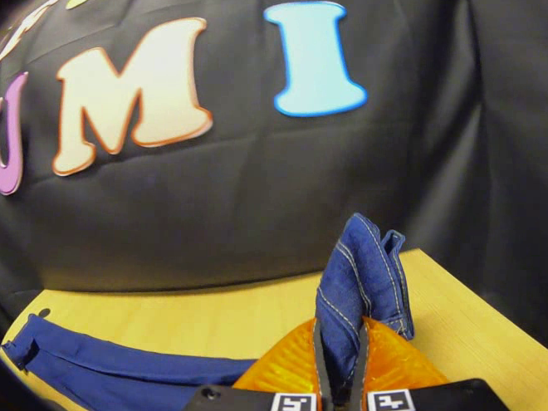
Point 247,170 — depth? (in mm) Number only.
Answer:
468
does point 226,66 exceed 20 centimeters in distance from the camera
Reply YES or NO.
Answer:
YES
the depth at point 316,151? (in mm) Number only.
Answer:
436
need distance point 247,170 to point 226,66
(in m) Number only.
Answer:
0.229
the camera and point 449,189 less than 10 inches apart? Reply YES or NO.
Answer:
NO
